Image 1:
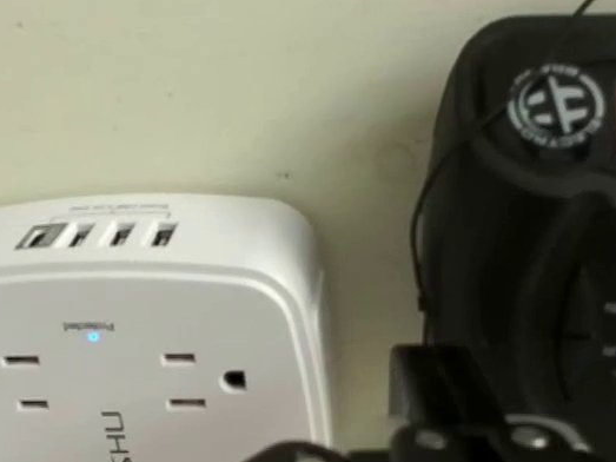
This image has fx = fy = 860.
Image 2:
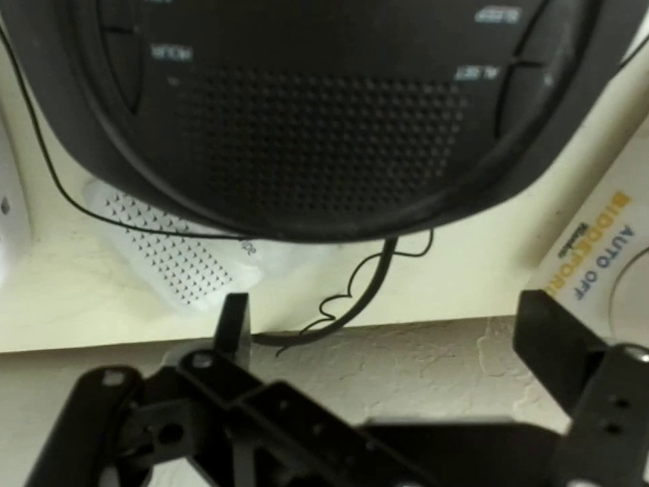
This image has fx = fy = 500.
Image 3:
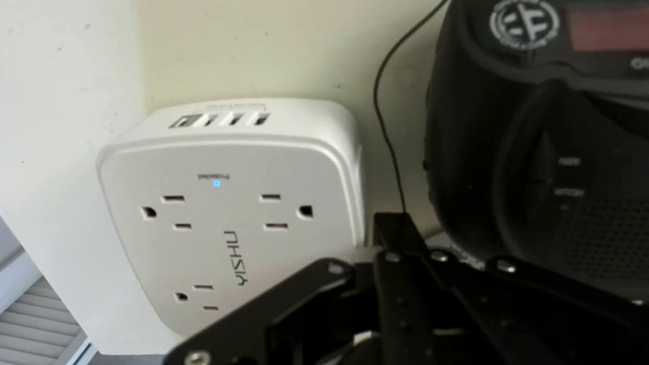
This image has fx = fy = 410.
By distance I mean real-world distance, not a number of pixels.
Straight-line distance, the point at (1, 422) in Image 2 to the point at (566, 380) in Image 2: 236mm.
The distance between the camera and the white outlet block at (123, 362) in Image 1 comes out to 196mm.
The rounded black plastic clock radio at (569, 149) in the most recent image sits 115mm from the camera.
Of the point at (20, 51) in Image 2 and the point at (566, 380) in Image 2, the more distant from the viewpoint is the point at (566, 380) in Image 2.
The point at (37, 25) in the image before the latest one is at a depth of 92mm.
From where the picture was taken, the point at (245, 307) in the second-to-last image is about 144mm away.
